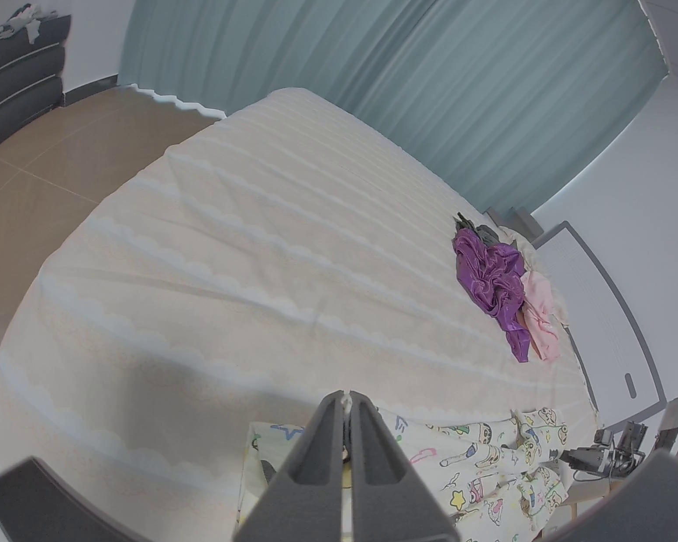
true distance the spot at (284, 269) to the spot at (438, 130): 1.461 m
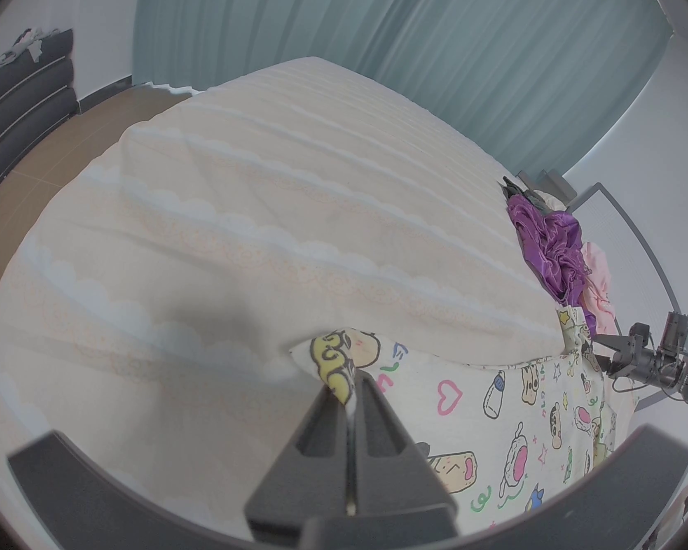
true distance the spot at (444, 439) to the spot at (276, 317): 0.117 m
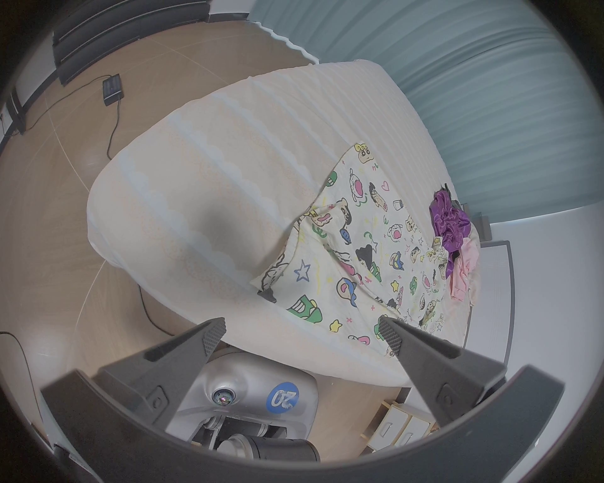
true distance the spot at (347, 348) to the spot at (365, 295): 0.084 m
